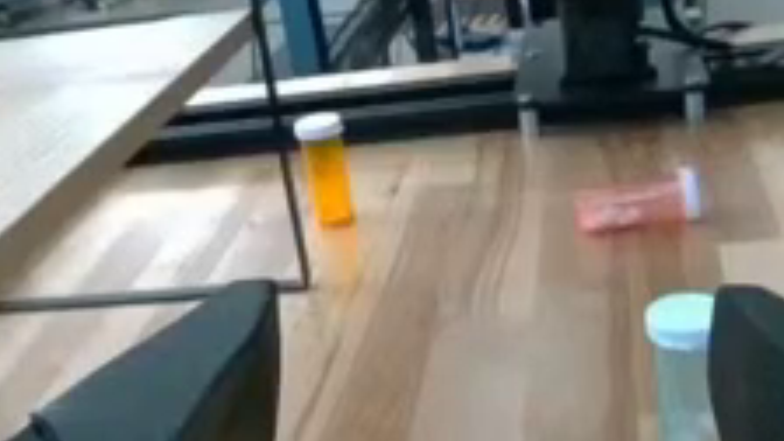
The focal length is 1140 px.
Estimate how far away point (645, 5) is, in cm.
77.5
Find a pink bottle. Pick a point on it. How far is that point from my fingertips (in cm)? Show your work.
Where the fingertips would meet: pixel (518, 340), depth ≈ 11.0 cm
Pink bottle: pixel (621, 208), depth ≈ 59.8 cm
Ahead = object depth - fingertip depth = 59.8 - 11.0 = 48.8 cm
Right of the fingertips ≈ 9.9 cm
Down from the fingertips ≈ 1.6 cm
Total distance = √(ahead² + right² + down²) = √(48.8² + 9.9² + 1.6²) = 49.8 cm
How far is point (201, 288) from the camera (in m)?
0.612
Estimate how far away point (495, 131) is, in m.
0.774
